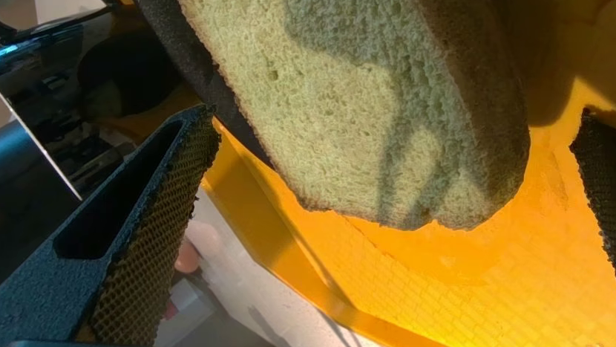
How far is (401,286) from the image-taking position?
0.256 metres

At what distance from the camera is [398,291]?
26.6 cm

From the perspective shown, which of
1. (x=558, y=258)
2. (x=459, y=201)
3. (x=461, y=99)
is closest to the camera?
(x=461, y=99)

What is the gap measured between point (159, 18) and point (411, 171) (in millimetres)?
171

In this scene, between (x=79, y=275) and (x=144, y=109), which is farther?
(x=144, y=109)

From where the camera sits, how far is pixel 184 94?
28.1 centimetres

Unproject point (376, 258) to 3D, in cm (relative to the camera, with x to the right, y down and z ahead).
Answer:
(3.8, 4.6, 26.2)

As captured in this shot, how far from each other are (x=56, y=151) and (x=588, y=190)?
231 millimetres

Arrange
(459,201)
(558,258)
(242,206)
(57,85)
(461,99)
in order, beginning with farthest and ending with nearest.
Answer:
(242,206)
(57,85)
(558,258)
(459,201)
(461,99)

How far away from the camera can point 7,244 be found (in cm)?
36.8

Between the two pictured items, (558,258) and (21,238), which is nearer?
(558,258)

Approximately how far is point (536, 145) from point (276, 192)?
226 millimetres

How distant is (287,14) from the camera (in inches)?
5.21

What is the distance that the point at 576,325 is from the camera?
0.158 metres

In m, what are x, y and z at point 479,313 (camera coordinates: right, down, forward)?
(0.076, 0.062, 0.207)

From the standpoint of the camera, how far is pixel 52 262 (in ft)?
0.253

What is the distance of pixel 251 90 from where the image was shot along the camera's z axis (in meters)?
0.185

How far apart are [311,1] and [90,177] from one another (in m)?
0.185

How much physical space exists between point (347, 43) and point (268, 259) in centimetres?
26.6

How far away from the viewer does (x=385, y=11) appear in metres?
0.099

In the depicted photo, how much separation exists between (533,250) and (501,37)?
87mm

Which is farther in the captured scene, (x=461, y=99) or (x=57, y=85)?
(x=57, y=85)

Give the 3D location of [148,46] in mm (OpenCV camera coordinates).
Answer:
(-85, -69, 262)
